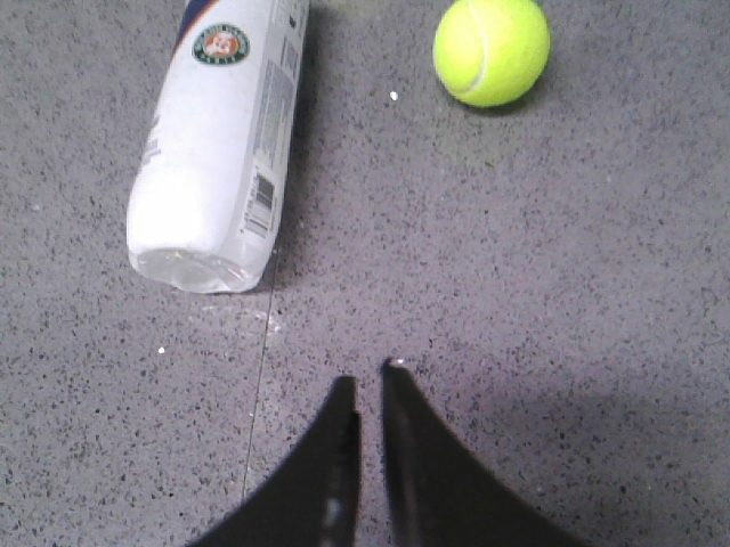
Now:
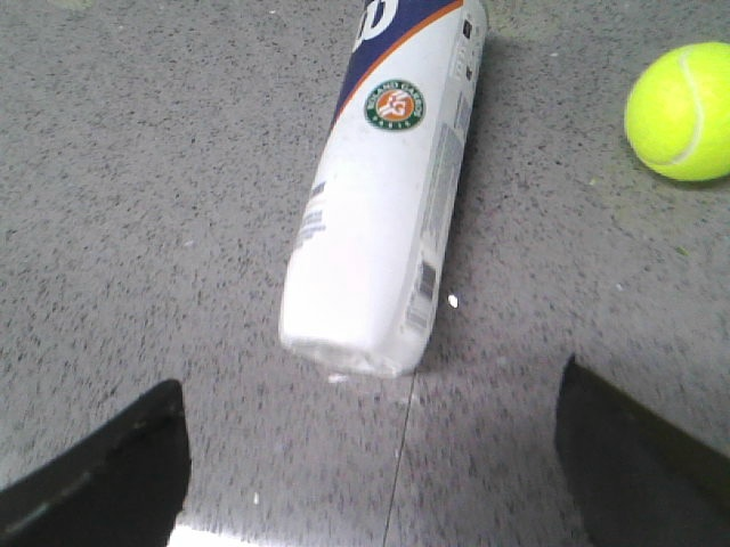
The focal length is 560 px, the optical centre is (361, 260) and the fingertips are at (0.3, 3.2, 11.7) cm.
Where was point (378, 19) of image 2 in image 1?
out of view
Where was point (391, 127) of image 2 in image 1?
[218, 62]
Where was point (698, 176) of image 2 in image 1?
[496, 100]
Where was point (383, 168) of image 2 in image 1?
[212, 96]
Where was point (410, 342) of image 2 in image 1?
[252, 244]
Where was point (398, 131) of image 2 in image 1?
[225, 65]
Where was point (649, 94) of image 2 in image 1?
[447, 31]
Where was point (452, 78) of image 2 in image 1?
[274, 23]
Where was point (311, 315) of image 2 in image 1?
[154, 225]
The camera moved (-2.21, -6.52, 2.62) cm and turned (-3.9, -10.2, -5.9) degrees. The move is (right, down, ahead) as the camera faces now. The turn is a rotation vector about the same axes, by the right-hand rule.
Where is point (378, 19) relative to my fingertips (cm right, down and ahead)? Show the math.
In image 1: out of view, so can't triangulate
Depth by eye ≈ 30.2 cm
Right of the camera = (x − centre x) × depth / focal length = (378 − 361) × 30.2 / 560 = 0.9 cm
Down from the camera = (y − centre y) × depth / focal length = (19 − 260) × 30.2 / 560 = -13.0 cm
From the fingertips = (right, down, depth) − fingertips = (0.9, -13.0, 30.2) − (0.3, 3.2, 11.7) = (0.6, -16.2, 18.5) cm
Would closing now pinch that exact spot? no
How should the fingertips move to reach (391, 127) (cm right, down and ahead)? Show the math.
In image 1: (218, 62)
Lens distortion: small
With the camera's turn undone = (218, 62) rotated by (3.9, 10.2, 5.9) degrees = (341, 15)
Shift in y = 15 − 127 = -112 px
Pixels from centre = 15 − 260 = -245 px
Depth = (focal length × move down − pixels from centre × move ahead) / shift = (560 × (-6.52) − (-245) × 2.62) / (-112) = (-3651.2 − (-641.9)) / (-112) = -3009.3 / (-112) = 26.9 cm
Right of the camera = (x − centre x) × depth / focal length = (391 − 361) × 26.9 / 560 = 1.4 cm
Down from the camera = (y − centre y) × depth / focal length = (127 − 260) × 26.9 / 560 = -6.4 cm
From the fingertips = (right, down, depth) − fingertips = (1.4, -6.4, 26.9) − (0.3, 3.2, 11.7) = (1.1, -9.6, 15.2) cm
Would closing now pinch that exact spot? no
